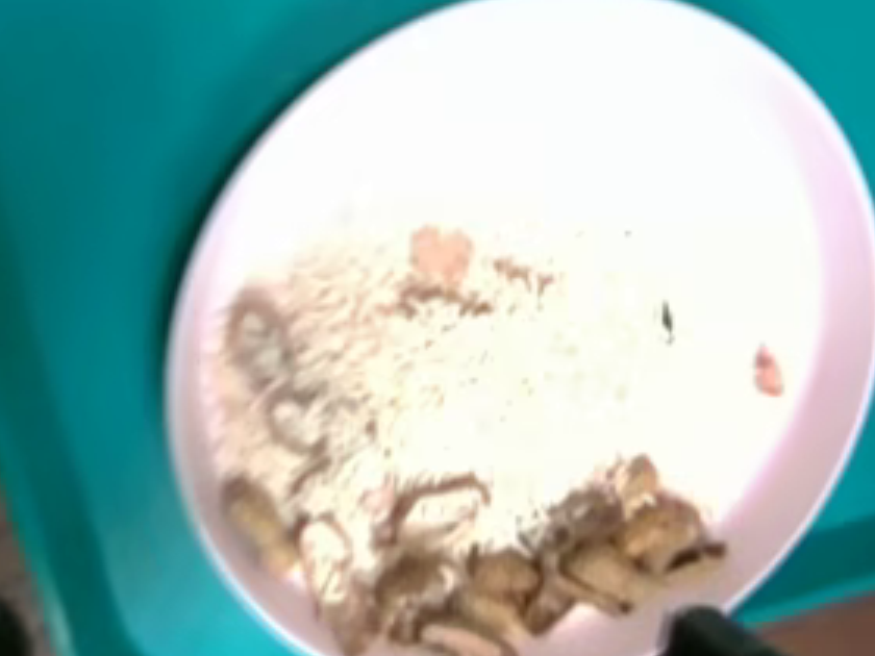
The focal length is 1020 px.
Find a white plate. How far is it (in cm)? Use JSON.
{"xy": [576, 101], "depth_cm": 24.4}
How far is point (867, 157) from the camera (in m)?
0.274
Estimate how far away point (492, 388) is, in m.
0.261
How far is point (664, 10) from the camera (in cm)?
23.3
